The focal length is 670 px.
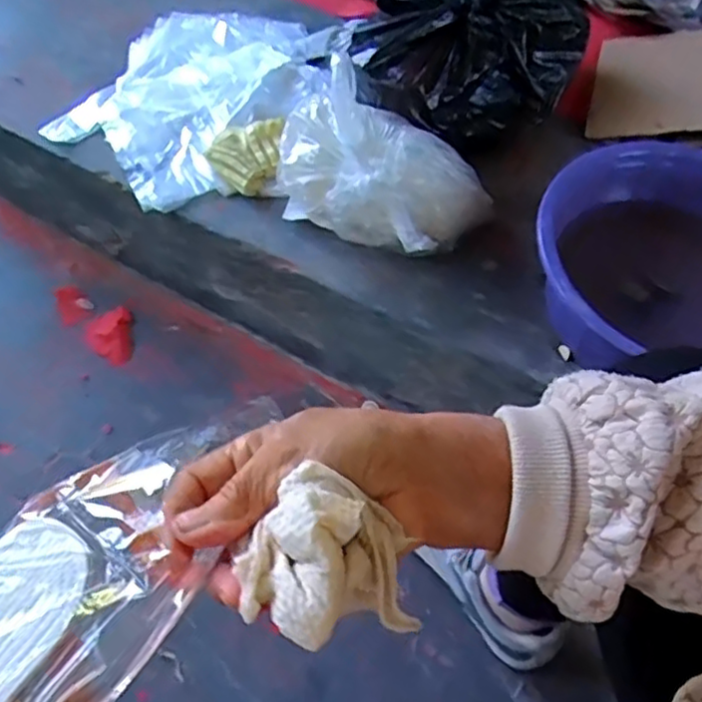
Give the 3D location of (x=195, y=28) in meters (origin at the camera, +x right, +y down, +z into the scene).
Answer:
(-0.209, -0.436, 0.907)

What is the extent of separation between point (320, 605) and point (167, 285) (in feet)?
2.341

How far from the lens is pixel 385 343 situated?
72.8 cm

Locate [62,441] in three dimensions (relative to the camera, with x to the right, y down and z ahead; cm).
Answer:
(-33.0, 10.3, 76.7)

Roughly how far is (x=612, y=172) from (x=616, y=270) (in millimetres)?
105

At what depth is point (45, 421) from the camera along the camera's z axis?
2.563 ft

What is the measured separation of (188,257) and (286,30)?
14.37 inches

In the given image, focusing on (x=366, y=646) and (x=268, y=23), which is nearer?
(x=366, y=646)

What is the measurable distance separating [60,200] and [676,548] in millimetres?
827

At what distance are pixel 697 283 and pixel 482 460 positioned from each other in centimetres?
52.8

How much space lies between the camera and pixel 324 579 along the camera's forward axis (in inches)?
9.10

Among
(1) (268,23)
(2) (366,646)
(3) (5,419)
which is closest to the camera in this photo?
(2) (366,646)

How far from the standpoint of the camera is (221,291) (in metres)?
0.826

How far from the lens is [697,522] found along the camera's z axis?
0.864ft

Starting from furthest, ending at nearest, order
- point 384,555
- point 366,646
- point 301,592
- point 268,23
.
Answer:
1. point 268,23
2. point 366,646
3. point 384,555
4. point 301,592

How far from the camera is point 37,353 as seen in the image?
83.5cm

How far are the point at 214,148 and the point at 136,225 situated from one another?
13.9 cm

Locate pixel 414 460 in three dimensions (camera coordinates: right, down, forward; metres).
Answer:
(0.025, 0.044, 0.269)

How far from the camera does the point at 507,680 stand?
684 millimetres

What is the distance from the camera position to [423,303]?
706 millimetres

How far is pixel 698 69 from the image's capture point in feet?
3.065

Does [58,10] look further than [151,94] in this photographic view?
Yes
